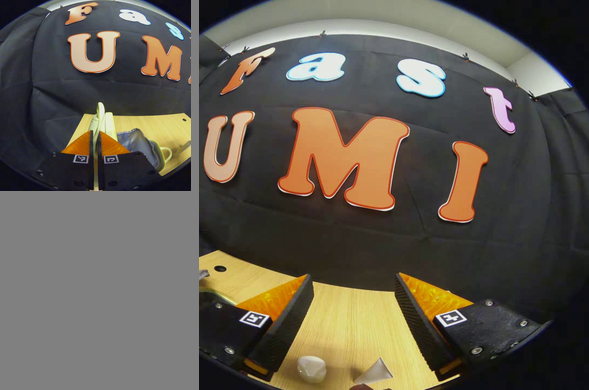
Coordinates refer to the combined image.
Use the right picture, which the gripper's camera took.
**Question:** What's nearer the camera in this picture, the spot at (454, 118) or the spot at (297, 163)?
**Answer:** spot at (297, 163)

**Question:** What distance is the spot at (477, 176) from the camera at, in inches? Roughly is fine. Number only.
**Answer:** 23

**Question:** I need the actual distance from the spot at (297, 163) to the spot at (356, 161), not the on-screen one. Answer in inches. Roughly is fine. Number only.
**Answer:** 7

**Question:** I want the depth gap: how far behind the spot at (335, 164) is the spot at (426, 220), in inches? Roughly is fine. Number only.
**Answer:** 3

**Question:** depth of the spot at (275, 114)
Answer in inches. Roughly is fine. Number only.
**Answer:** 17

**Question:** Quick sanity check: the spot at (356, 161) more than 8 inches out from the camera?
**Answer:** yes

**Question:** How far is it from the spot at (275, 114) over to the spot at (454, 118), in inches? Roughly is fine. Number only.
**Answer:** 24

